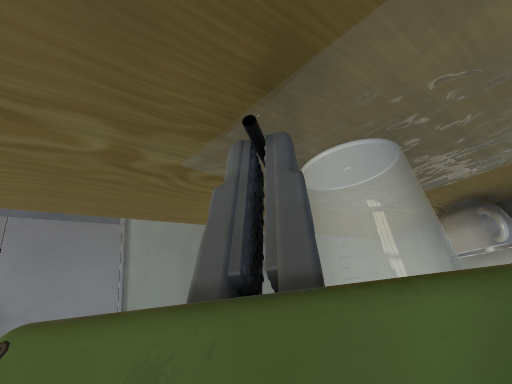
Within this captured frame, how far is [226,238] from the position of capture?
7.9 cm

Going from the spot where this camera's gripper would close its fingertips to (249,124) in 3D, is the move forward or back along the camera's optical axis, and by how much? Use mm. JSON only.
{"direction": "back", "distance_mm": 30}

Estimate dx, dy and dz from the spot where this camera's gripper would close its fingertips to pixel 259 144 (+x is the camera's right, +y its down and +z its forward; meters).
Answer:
(-0.003, 0.007, -0.025)

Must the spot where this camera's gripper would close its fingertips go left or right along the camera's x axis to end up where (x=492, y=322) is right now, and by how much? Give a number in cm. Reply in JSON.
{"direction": "right", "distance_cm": 2.6}

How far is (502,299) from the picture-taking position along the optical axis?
0.038 metres

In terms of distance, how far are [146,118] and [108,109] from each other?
17 millimetres

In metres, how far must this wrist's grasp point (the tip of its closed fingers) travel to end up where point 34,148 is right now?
0.122

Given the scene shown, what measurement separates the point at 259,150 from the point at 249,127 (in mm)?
17

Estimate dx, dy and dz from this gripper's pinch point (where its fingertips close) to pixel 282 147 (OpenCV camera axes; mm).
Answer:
(6, 10, -34)

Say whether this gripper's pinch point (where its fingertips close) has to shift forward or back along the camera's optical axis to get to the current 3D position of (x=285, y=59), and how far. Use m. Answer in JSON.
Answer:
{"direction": "back", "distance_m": 0.026}

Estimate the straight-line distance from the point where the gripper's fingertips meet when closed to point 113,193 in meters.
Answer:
0.130

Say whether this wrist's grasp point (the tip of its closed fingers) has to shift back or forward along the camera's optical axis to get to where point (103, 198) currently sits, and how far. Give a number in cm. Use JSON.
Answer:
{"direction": "forward", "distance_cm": 6.9}

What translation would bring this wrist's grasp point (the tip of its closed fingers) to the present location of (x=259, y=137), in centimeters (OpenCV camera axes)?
(-0.3, 0.5, -2.9)

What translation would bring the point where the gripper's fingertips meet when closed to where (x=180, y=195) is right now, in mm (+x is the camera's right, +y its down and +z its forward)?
(-66, 30, 83)

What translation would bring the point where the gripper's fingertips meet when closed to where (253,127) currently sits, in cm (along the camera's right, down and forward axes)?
(-0.5, 0.2, -3.5)

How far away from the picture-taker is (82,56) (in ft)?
0.341

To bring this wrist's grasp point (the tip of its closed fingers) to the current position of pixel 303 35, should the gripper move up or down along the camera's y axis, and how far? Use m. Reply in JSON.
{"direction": "up", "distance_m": 0.033}

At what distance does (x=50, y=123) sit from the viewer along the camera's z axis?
0.133 meters

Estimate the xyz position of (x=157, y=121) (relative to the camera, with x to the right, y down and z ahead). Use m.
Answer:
(-0.050, -0.036, 0.142)
